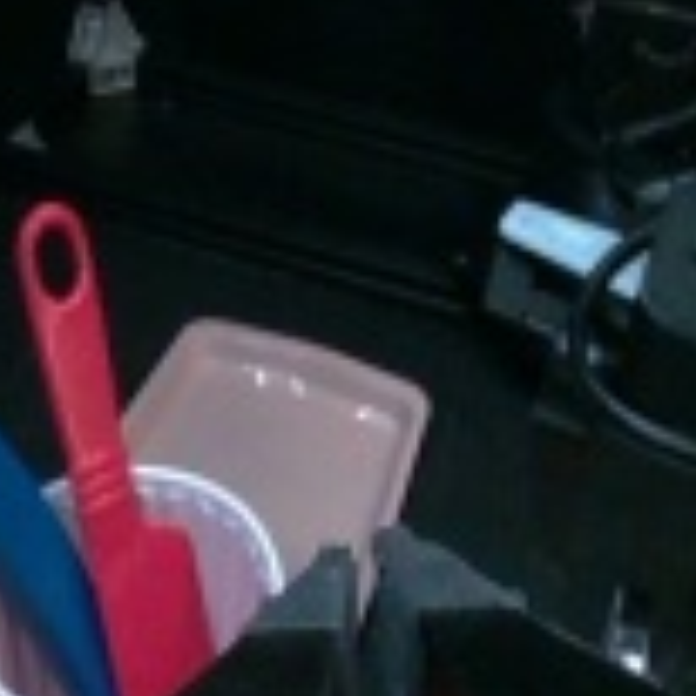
Along the viewing direction, how far away is the spot at column 37, row 618 (inches)?
=> The camera sees the spot at column 37, row 618 at a depth of 12.6 in.
Determine whether the spot at column 273, row 564 or the spot at column 233, row 456 is closer to the camera.
=> Of the spot at column 233, row 456 and the spot at column 273, row 564, the one nearer the lens is the spot at column 273, row 564.
What's the distance to the spot at column 476, row 604 from the camera position (inches)?
=> The camera is separated from the spot at column 476, row 604 by 4.6 in.
Estimate how far from the lens the spot at column 469, row 327 is. (Unit: inches)
=> The distance from the camera to the spot at column 469, row 327 is 25.7 in.
What is the true 3D distance from the spot at column 273, row 564 to the spot at column 37, row 618 (inches)?
=> The spot at column 273, row 564 and the spot at column 37, row 618 sit about 2.9 in from each other.
distance camera the spot at column 212, row 550
(Unit: inches)
=> The picture puts the spot at column 212, row 550 at a depth of 13.9 in.
